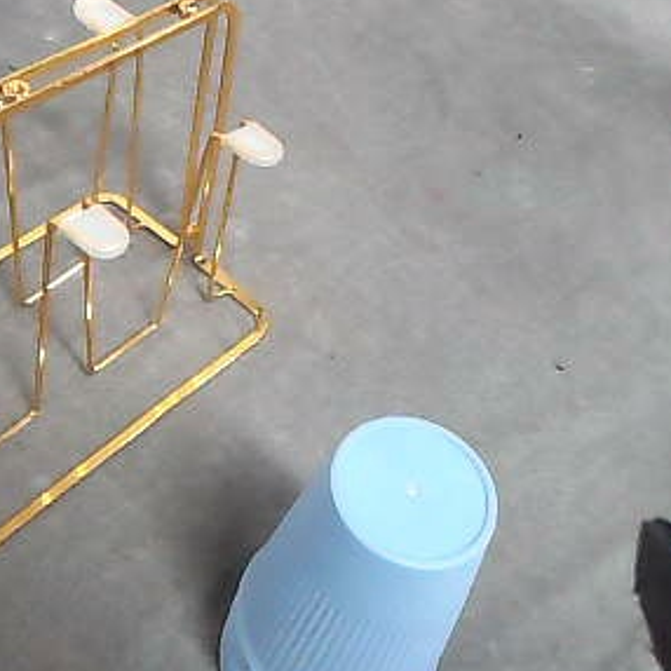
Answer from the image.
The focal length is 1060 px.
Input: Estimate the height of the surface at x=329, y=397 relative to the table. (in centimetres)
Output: Its height is 0.0 cm.
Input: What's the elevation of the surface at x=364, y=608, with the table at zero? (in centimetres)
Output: Its height is 12.3 cm.
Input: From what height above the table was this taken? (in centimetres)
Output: The camera is at 45.1 cm.
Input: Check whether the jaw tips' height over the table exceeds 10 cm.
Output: yes
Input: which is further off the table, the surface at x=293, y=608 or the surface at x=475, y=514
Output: The surface at x=475, y=514 is higher.
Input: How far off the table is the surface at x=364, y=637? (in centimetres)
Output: It's 10.6 cm up.
